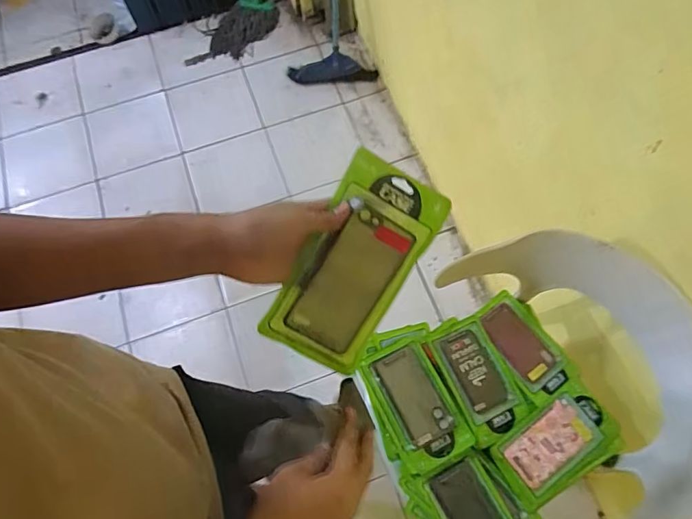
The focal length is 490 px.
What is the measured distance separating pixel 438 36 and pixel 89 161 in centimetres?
119.5

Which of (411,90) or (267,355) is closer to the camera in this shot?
(267,355)

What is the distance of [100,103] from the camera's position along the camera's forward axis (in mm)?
1679

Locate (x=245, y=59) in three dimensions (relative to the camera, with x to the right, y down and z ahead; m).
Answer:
(-0.357, -0.707, 1.739)

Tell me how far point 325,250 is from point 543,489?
612 mm

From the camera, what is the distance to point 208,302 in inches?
56.19

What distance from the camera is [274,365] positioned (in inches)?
56.09

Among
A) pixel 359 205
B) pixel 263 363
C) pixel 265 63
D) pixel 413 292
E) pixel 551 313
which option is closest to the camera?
pixel 359 205

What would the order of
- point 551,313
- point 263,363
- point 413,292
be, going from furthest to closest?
point 413,292, point 263,363, point 551,313

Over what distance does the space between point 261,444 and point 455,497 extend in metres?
0.417

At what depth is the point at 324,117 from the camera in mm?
1691

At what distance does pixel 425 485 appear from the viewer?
80.7 centimetres

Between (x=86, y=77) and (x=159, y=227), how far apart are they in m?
1.594

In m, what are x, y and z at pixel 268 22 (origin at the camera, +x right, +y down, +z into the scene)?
(-0.282, -0.861, 1.786)

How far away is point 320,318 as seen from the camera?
483 mm

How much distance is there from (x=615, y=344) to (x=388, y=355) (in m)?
0.468

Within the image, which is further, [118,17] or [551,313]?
[118,17]

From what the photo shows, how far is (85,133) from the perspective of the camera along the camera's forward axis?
1.664 m

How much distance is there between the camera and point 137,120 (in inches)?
65.37

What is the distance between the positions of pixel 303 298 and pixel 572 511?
115.6 cm

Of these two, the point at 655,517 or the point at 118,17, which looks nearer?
the point at 655,517

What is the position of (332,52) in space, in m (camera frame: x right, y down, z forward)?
(-0.047, -0.703, 1.663)

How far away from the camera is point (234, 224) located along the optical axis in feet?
1.397
